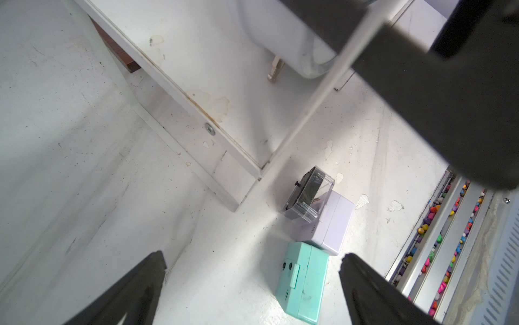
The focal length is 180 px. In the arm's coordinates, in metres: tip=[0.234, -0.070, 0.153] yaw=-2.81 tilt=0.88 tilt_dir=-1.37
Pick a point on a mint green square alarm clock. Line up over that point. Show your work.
Mint green square alarm clock: pixel (300, 290)
Where the gripper would land: (238, 251)
Offset right in the picture ≈ 0.054 m
Offset up in the picture ≈ -0.029 m
Picture right, in the arm's axes = (cos(yaw), sin(yaw)) = (cos(-2.81), sin(-2.81)) = (-0.946, -0.326)
Picture up, in the arm's axes = (-sin(yaw), cos(yaw)) = (0.326, -0.946)
Move = offset right * picture right + offset up * picture up = 0.054 * (-0.946, -0.326) + (-0.029) * (0.326, -0.946) = (-0.061, 0.010) m
Goal = tip + move = (0.234, -0.070) + (-0.061, 0.010) = (0.173, -0.060) m
Distance to move = sqrt((-0.061)^2 + 0.010^2) = 0.062 m
Already lined up (within 0.02 m)? 0.062 >= 0.02, so no
